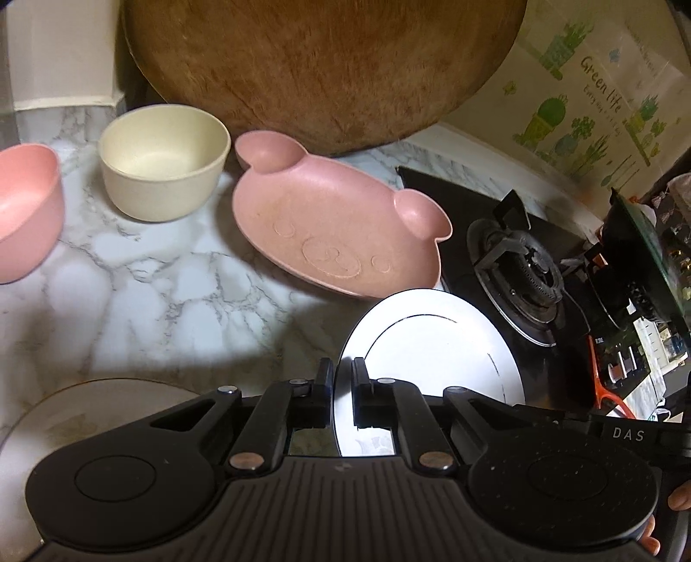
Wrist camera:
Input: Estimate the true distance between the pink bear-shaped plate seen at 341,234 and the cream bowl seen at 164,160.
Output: 193 millimeters
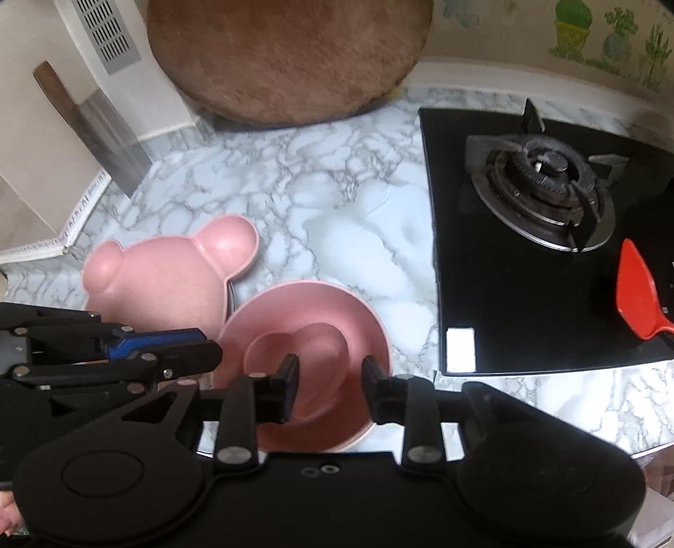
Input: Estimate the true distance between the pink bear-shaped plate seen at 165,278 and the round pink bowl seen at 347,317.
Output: 220 millimeters
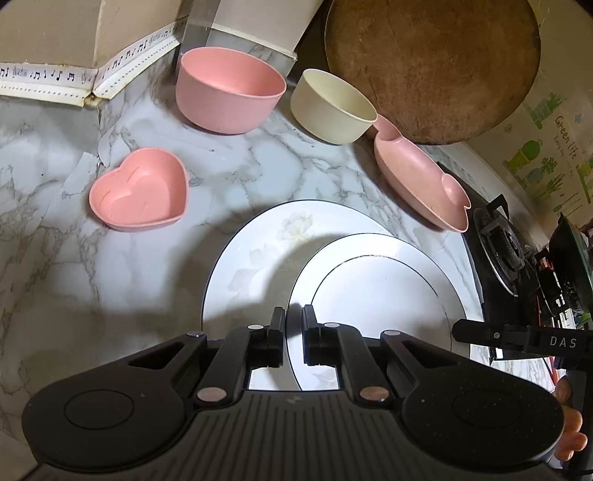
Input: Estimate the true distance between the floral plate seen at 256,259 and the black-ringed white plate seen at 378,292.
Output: 96 millimeters
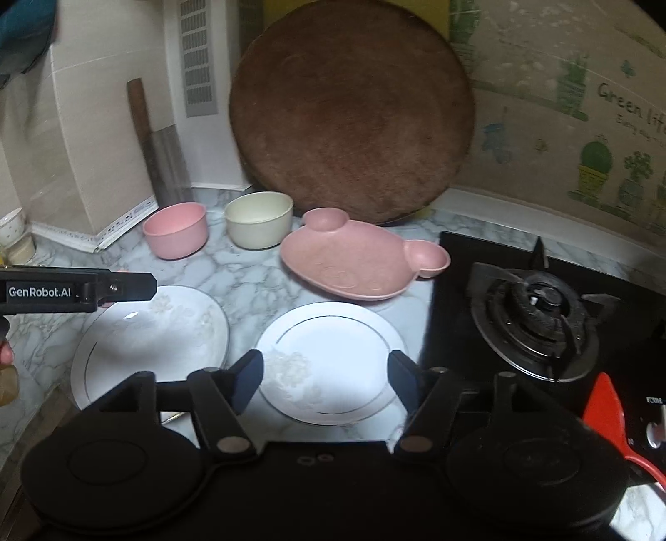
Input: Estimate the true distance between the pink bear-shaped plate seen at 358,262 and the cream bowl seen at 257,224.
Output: 158 millimeters
